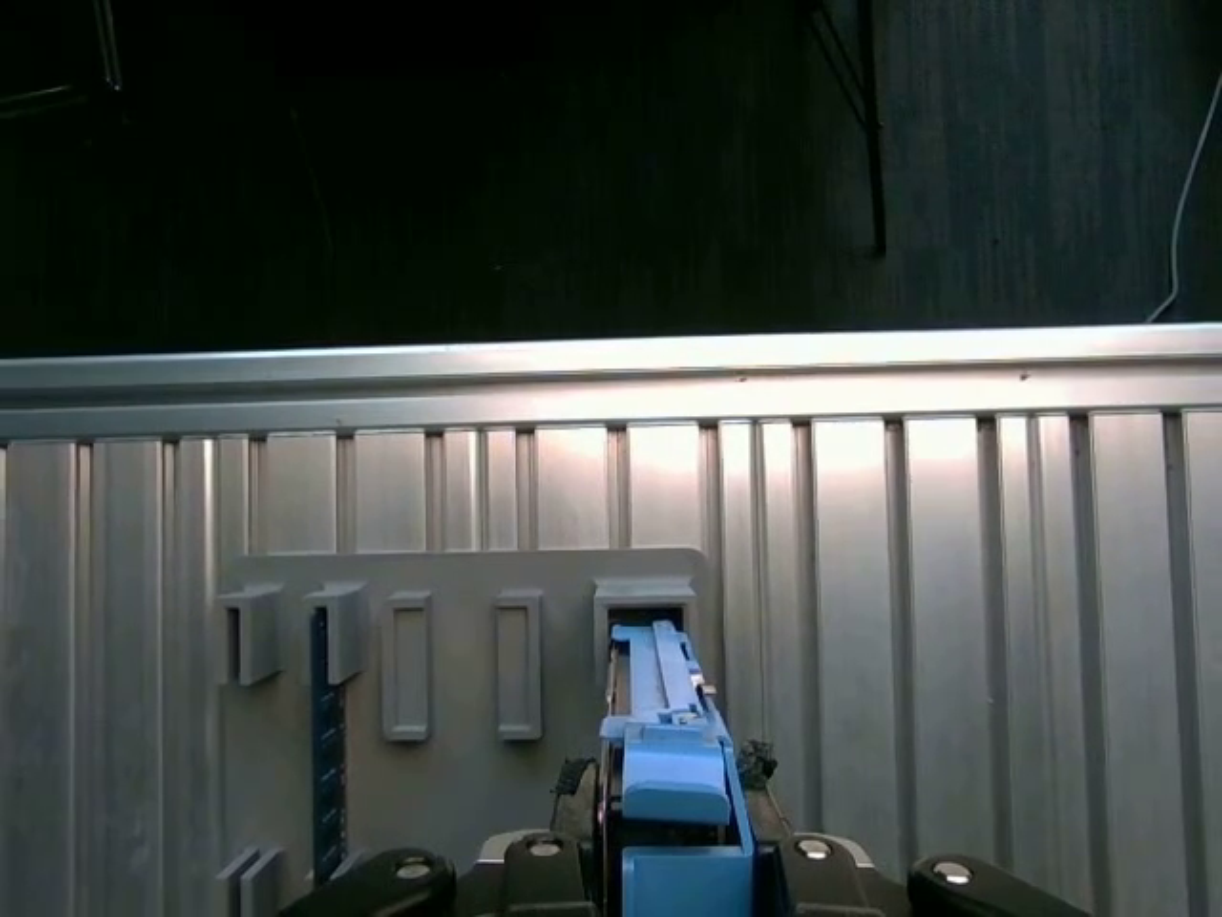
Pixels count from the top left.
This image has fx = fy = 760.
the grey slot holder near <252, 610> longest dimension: 38 millimetres
